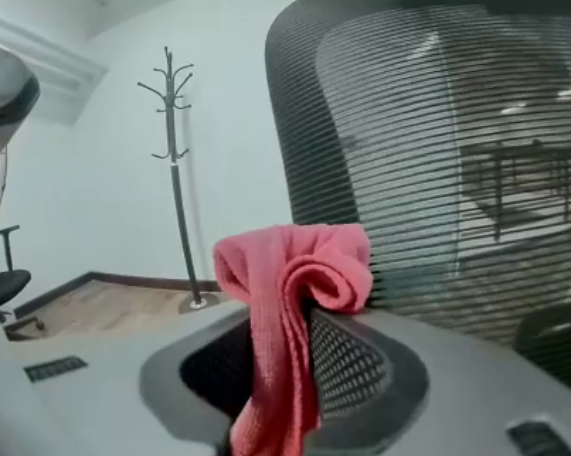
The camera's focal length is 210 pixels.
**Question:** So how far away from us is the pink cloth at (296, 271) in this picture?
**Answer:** around 0.1 m

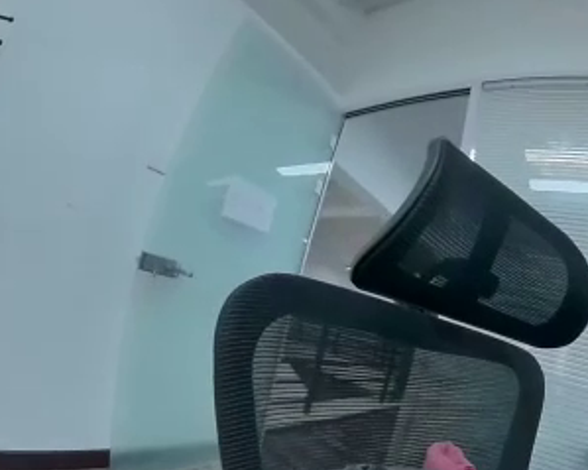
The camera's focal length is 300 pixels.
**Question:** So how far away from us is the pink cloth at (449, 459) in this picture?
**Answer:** around 0.2 m

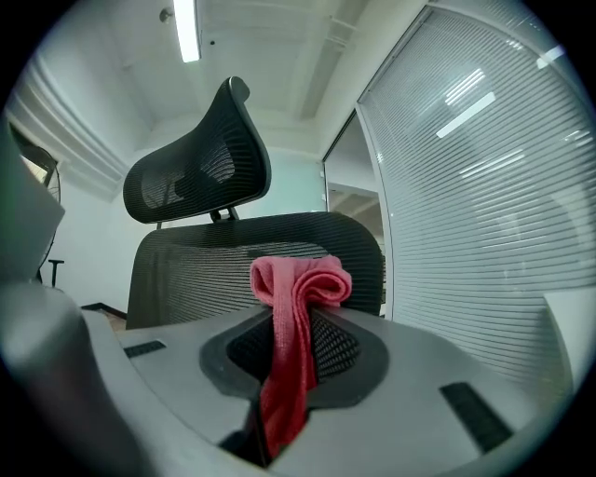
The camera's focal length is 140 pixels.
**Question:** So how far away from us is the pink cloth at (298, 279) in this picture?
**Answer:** around 0.1 m

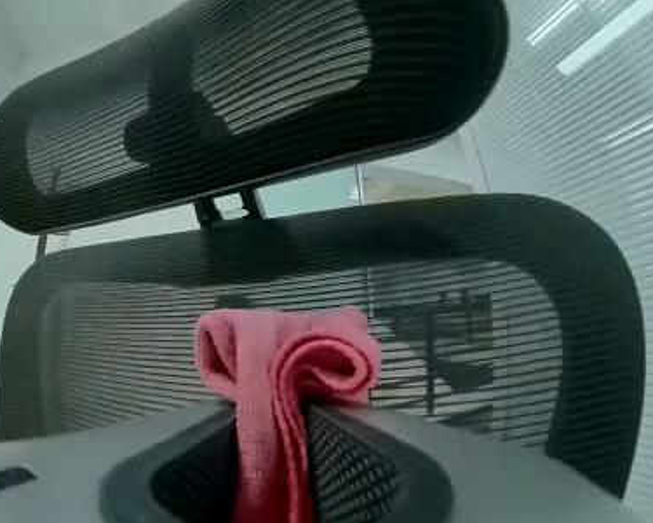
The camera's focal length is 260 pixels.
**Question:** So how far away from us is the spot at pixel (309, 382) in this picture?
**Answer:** around 0.1 m

